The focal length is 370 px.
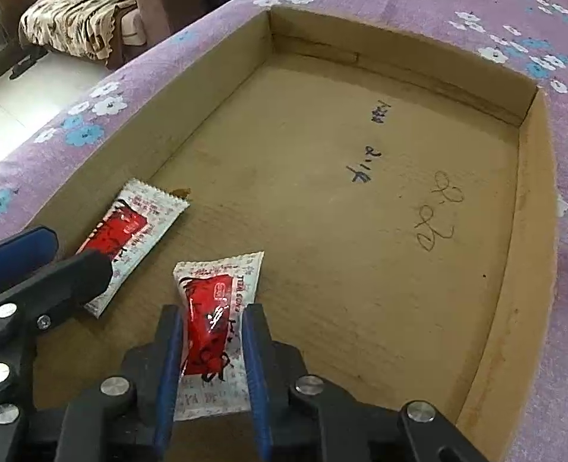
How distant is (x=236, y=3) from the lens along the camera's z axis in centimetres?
31.5

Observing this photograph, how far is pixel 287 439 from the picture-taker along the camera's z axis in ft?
0.224

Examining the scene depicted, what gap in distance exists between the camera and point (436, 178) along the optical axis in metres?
0.186

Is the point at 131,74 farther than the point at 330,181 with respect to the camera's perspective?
Yes

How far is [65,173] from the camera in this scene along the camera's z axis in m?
0.199

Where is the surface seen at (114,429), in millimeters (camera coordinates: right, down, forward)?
(-34, 43, 63)

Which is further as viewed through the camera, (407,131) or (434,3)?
(434,3)

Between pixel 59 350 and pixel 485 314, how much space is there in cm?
19.7

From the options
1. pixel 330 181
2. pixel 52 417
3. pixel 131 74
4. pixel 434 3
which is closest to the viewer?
pixel 52 417

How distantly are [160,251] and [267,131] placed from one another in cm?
9.5

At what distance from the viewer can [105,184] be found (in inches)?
6.78

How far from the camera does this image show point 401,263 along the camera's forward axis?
160 millimetres

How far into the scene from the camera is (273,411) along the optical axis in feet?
0.245

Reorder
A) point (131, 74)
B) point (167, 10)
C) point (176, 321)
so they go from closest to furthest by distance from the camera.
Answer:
point (176, 321)
point (131, 74)
point (167, 10)

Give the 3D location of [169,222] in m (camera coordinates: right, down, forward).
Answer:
(-0.055, -0.004, 0.170)

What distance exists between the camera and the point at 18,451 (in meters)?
0.048

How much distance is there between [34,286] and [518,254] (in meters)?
0.200

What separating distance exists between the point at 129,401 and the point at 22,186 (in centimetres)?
19.7

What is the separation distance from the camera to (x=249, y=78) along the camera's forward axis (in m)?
0.244

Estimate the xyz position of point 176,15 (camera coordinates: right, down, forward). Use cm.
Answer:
(-36.2, -79.7, 113.2)

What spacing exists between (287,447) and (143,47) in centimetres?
161.7

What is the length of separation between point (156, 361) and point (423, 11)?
0.374 m

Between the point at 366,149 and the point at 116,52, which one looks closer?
the point at 366,149
